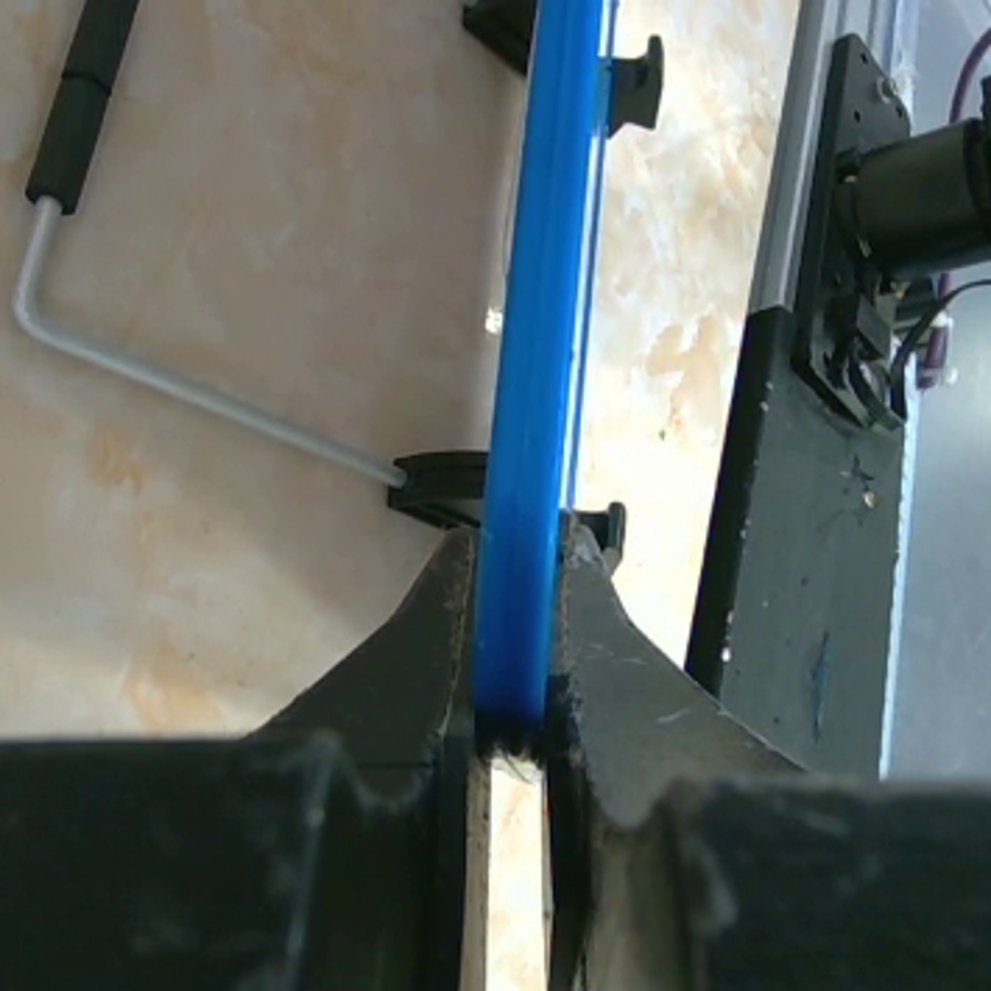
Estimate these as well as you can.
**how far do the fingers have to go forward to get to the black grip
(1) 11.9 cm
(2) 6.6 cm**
(1) 11.9 cm

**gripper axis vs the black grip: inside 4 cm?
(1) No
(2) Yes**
(1) No

